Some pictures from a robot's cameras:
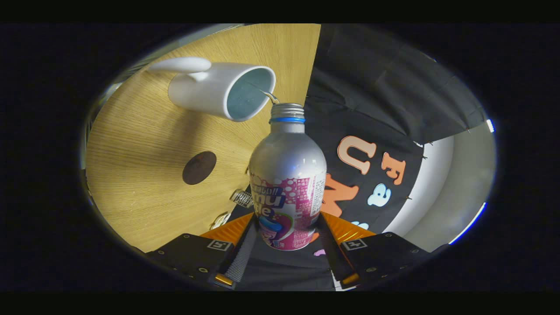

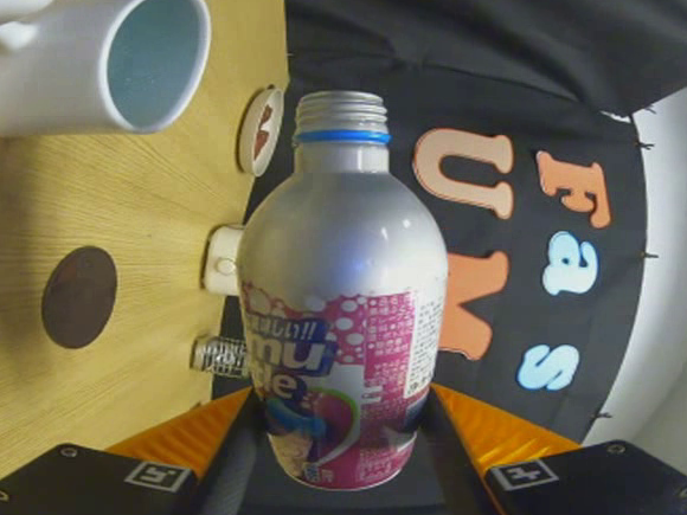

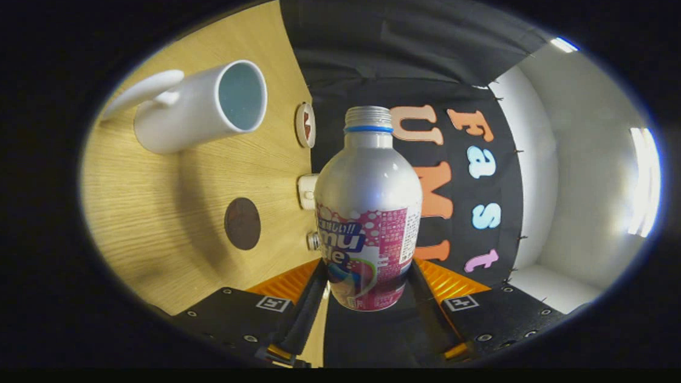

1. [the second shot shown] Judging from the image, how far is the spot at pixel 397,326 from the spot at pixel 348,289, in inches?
0.8 in
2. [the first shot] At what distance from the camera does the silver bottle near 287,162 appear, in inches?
3.9 in
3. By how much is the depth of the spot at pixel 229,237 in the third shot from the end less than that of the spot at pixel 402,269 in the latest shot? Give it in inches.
1.2 in
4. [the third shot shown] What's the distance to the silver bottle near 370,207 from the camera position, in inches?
3.8 in
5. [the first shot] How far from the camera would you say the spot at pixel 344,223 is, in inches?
4.3 in
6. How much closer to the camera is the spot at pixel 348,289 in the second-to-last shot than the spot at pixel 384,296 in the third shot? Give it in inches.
0.8 in
